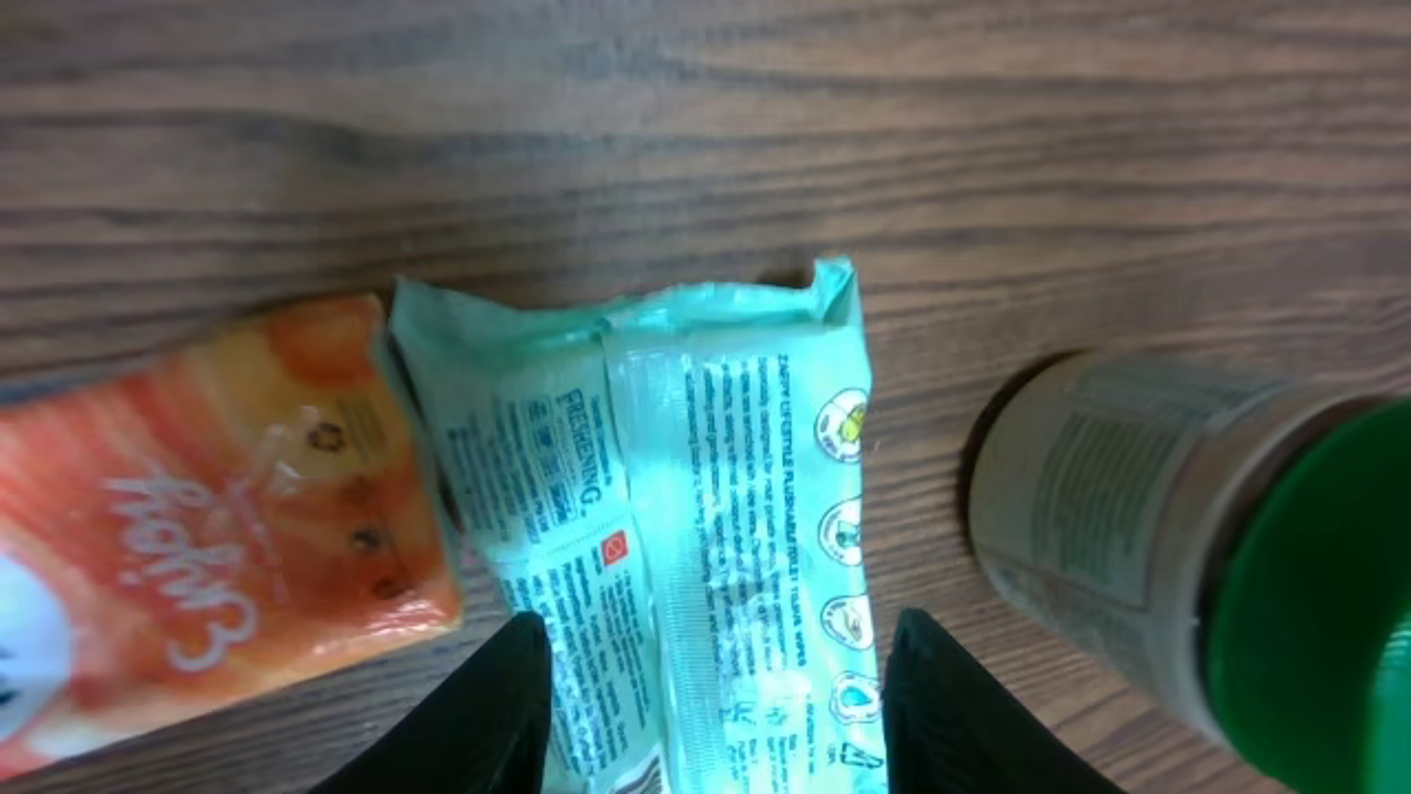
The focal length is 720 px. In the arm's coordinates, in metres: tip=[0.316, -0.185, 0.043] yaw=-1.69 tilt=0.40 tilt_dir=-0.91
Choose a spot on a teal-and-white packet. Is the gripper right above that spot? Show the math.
Teal-and-white packet: pixel (644, 420)
Where the gripper would land: (646, 554)
Offset right in the image ≈ -0.001 m
Offset up in the image ≈ 0.025 m
Image right, in the arm's axes = (cos(yaw), sin(yaw)) = (cos(-1.69), sin(-1.69)) = (-0.119, -0.993)
Image up, in the arm's axes = (-sin(yaw), cos(yaw)) = (0.993, -0.119)
Move = offset right · image right + offset up · image up = -0.001 · (-0.119, -0.993) + 0.025 · (0.993, -0.119) = (0.025, -0.002) m
New position = tip + move = (0.316, -0.185) + (0.025, -0.002) = (0.341, -0.187) m
Length of the move = √(0.025² + (-0.002)²) = 0.025 m
Lined up (within 0.02 m)? 0.025 ≥ 0.02, so no
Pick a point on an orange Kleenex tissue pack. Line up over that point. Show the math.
Orange Kleenex tissue pack: pixel (228, 561)
Where the gripper would land: (646, 554)
Offset right in the image ≈ -0.065 m
Offset up in the image ≈ 0.005 m
Image right, in the arm's axes = (cos(yaw), sin(yaw)) = (cos(-1.69), sin(-1.69)) = (-0.119, -0.993)
Image up, in the arm's axes = (-sin(yaw), cos(yaw)) = (0.993, -0.119)
Move = offset right · image right + offset up · image up = -0.065 · (-0.119, -0.993) + 0.005 · (0.993, -0.119) = (0.013, 0.064) m
New position = tip + move = (0.316, -0.185) + (0.013, 0.064) = (0.329, -0.121) m
Length of the move = √(0.013² + 0.064²) = 0.065 m
Lined up to begin with (within 0.02 m)? 0.065 ≥ 0.02, so no
